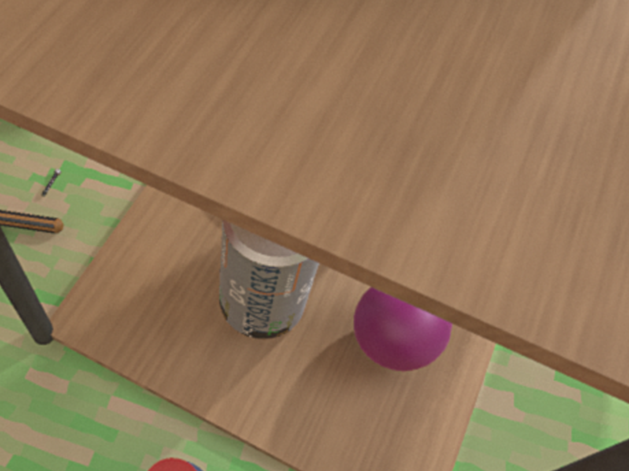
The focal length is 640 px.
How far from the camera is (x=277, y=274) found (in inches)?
15.27

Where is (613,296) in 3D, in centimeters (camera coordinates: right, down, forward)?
(8.9, 1.9, 21.3)

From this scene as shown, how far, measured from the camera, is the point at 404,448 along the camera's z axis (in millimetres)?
454

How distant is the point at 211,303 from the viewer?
1.601 ft

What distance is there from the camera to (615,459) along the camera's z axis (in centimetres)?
22.9

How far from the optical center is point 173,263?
0.501 m

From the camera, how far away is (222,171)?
217mm

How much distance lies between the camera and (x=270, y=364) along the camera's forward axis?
1.541ft

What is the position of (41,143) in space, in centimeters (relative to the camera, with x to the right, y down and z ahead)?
(-25.0, -8.5, 55.5)

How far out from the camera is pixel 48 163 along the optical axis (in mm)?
544

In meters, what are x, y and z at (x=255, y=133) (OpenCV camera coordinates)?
(-0.022, -0.036, 0.228)

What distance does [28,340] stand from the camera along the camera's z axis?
457 millimetres
